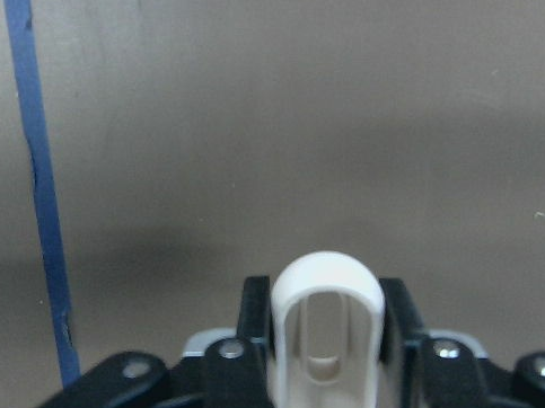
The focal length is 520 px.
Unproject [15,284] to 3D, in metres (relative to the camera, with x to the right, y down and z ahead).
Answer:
(-0.116, 0.036, 0.239)

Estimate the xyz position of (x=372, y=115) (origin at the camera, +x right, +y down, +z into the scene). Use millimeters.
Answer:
(40, -36, 208)

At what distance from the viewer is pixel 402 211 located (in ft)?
0.718

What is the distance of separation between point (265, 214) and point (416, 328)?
0.109 m

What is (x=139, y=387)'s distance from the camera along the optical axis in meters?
0.097

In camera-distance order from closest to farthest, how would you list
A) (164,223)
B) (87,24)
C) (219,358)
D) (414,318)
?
1. (219,358)
2. (414,318)
3. (87,24)
4. (164,223)

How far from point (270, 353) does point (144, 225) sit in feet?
0.375

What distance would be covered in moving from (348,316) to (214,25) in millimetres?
122

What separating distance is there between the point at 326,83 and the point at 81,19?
99 millimetres

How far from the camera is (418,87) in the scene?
0.204 m

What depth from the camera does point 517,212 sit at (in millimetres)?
216

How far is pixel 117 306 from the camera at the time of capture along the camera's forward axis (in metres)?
0.240

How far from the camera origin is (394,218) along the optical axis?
0.220 metres

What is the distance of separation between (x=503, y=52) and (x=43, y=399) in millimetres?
258

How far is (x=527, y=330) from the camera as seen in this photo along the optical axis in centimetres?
23.2

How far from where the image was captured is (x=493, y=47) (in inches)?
7.80

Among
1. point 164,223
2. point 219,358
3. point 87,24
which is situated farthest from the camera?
point 164,223

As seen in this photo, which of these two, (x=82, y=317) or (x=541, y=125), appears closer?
(x=541, y=125)

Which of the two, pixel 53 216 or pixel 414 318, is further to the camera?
pixel 53 216

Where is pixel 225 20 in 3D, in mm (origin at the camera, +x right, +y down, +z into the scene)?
(-18, -71, 201)

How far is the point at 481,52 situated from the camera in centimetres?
19.9

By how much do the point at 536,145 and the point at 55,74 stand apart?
196mm

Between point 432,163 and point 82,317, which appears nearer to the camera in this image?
point 432,163
